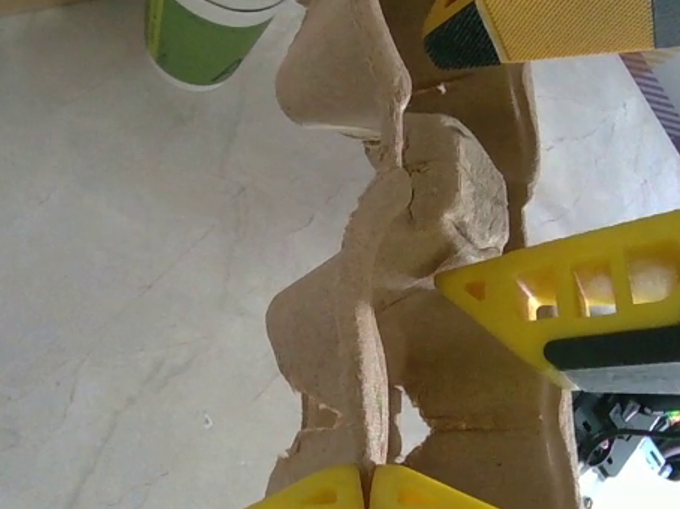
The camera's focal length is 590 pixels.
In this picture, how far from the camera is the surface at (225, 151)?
422 millimeters
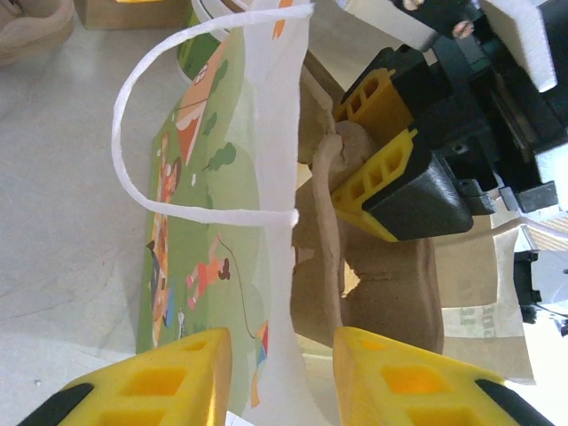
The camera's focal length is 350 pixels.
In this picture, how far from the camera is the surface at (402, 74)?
156 millimeters
